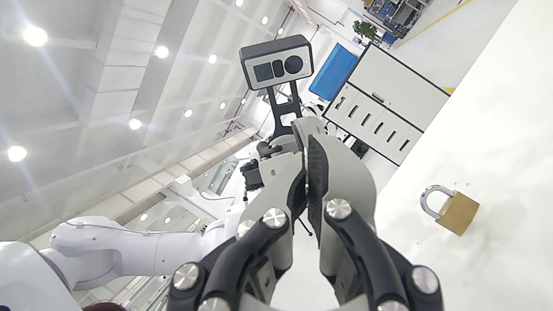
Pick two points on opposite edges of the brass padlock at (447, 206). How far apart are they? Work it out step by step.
Actual size ≈ 4.2 cm
Edges: (437, 223), (456, 191)
Size in pixels = √((456 − 437)² + (223 − 191)²) = 37 px
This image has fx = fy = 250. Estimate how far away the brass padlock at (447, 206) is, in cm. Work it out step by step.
Distance from the camera = focal length × actual size ÷ size in pixels = 250 × 4.2 ÷ 37 = 28.4 cm
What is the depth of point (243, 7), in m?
4.571
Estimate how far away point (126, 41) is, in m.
2.953
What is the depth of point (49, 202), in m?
3.193
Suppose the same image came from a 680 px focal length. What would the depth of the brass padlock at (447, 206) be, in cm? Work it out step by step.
Distance from the camera = focal length × actual size ÷ size in pixels = 680 × 4.2 ÷ 37 = 77.2 cm
